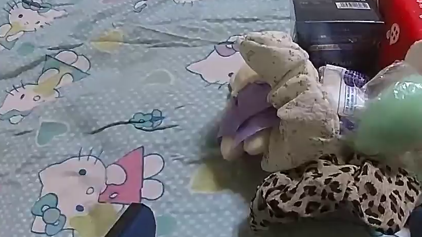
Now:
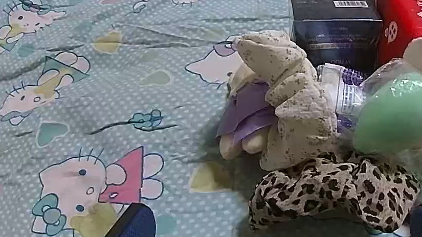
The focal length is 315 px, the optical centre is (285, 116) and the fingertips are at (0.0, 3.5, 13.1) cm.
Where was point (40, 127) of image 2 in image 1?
[39, 127]
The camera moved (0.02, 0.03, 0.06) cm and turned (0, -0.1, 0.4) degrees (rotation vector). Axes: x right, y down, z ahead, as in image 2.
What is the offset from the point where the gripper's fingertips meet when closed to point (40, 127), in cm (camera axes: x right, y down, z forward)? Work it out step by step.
Match in image 1: (39, 127)
Lens distortion: too large to triangulate
Depth by eye ≈ 21.5 cm
Right of the camera ≈ -21.6 cm
Down from the camera ≈ 1.0 cm
From the fingertips = (right, down, depth) − fingertips = (-21.6, 1.0, 21.5) − (0.0, 3.5, 13.1) = (-21.6, -2.5, 8.4) cm
Between the fingers? no
